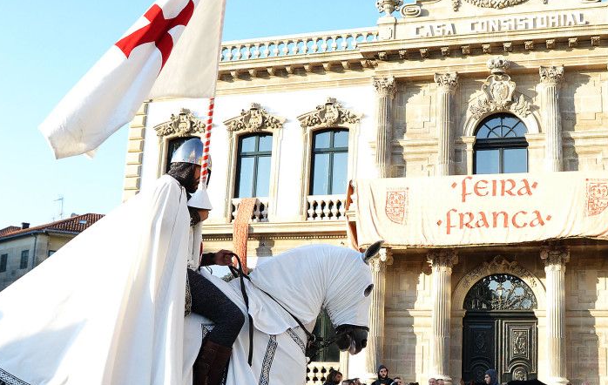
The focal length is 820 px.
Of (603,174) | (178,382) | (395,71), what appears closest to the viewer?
(178,382)

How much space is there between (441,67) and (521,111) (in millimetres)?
2615

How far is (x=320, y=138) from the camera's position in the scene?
24673 millimetres

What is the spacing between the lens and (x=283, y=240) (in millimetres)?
23878

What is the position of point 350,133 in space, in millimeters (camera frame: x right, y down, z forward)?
(1364, -1701, 23963)

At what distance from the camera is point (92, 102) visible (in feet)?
18.7

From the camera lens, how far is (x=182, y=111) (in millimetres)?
26127

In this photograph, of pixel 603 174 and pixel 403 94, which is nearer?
pixel 603 174

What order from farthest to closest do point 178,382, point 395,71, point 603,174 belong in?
point 395,71
point 603,174
point 178,382

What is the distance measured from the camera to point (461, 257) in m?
21.7

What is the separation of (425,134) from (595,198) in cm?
532

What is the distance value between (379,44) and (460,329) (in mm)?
8302

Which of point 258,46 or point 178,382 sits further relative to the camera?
point 258,46

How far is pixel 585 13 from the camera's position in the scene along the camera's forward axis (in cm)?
2223

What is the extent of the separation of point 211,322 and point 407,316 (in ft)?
56.4

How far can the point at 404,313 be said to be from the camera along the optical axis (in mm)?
21863

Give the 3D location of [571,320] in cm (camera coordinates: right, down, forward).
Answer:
(683, 327, 2040)

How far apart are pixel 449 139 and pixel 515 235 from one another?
3.57 metres

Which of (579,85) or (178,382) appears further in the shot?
(579,85)

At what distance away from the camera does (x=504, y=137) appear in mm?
22560

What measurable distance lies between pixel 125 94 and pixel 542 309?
1686cm

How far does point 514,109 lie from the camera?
2241 centimetres

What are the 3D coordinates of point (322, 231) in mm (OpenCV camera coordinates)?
(535, 1099, 23196)
